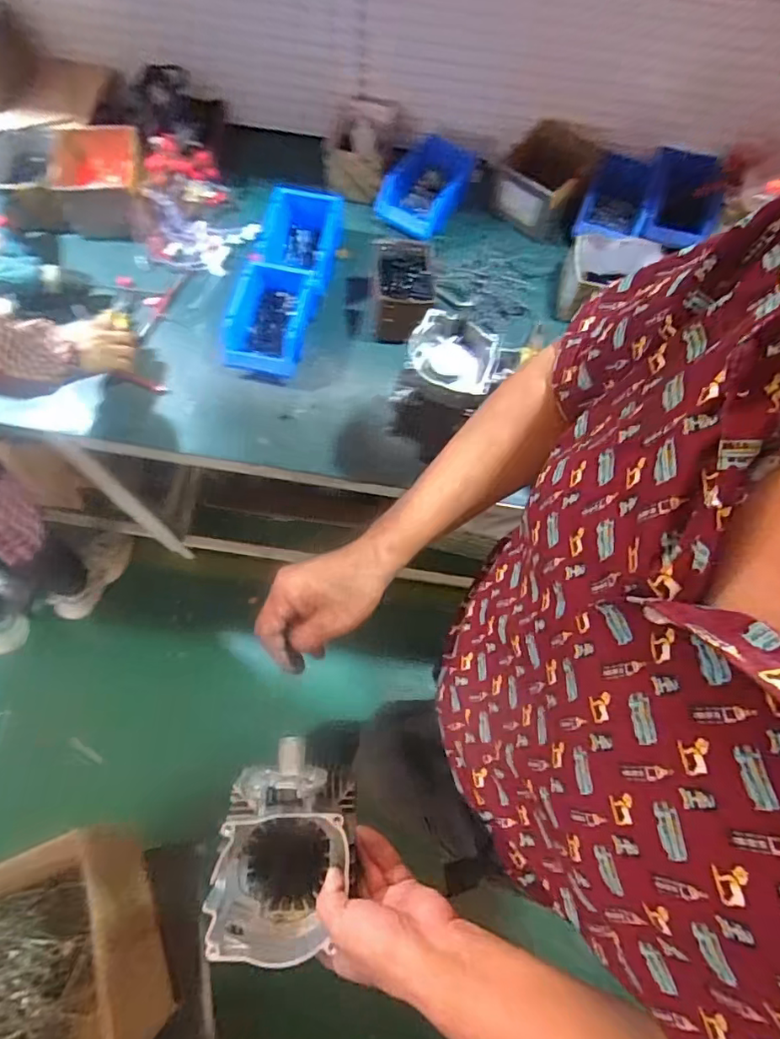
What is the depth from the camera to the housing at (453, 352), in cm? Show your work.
Edge pixels: (407, 342), (495, 371)
Actual span across the view ≈ 12.3 cm
Apparent span = √((495 - 407)² + (371 - 342)²) = 93 px
Focal length ≈ 540 px
Depth = focal length · actual span / apparent span = 540 · 12.3 / 93 = 71.4 cm
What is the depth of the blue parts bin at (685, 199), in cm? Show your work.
Edge pixels: (678, 149), (678, 249)
Actual span across the view ≈ 18.2 cm
Apparent span = 249 - 149 = 100 px
Depth = focal length · actual span / apparent span = 540 · 18.2 / 100 = 98.3 cm
